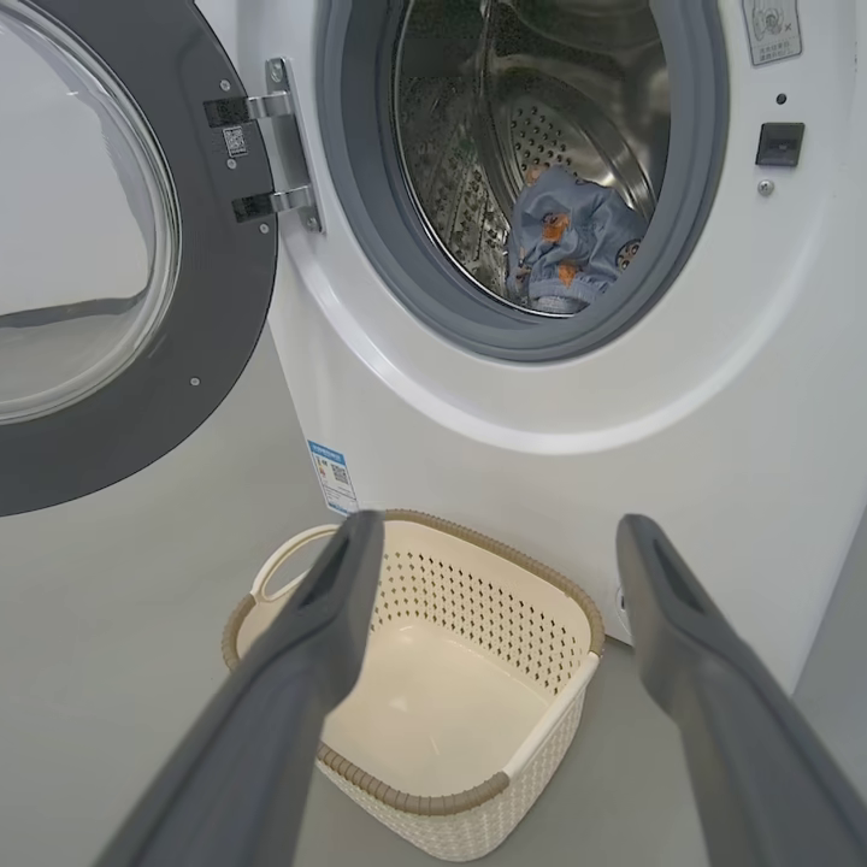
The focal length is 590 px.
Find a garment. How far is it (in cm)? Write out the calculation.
Position in the image: (574, 239)
Opposite edges: (519, 290), (609, 190)
Apparent span = √((609 - 519)² + (290 - 190)²) = 135 px
Actual span ≈ 12.1 cm
Depth = focal length × actual span / apparent span = 590 × 12.1 / 135 = 52.9 cm
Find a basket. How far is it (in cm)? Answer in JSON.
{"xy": [447, 736], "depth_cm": 52.3}
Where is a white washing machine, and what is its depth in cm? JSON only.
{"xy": [51, 188], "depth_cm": 37.7}
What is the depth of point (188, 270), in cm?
47.1
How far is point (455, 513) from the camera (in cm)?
61.4
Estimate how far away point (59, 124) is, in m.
0.37
